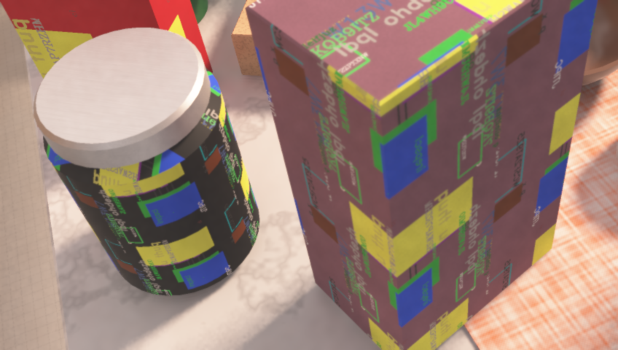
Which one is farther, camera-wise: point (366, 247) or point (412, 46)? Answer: Point (366, 247)
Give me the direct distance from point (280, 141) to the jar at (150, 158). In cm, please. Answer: 5.7 cm
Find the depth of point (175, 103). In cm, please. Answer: 30.6 cm
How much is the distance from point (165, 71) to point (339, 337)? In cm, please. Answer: 14.7 cm
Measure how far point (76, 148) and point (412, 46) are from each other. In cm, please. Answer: 14.9 cm
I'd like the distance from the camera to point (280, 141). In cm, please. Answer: 29.2 cm
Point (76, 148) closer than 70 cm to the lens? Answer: Yes
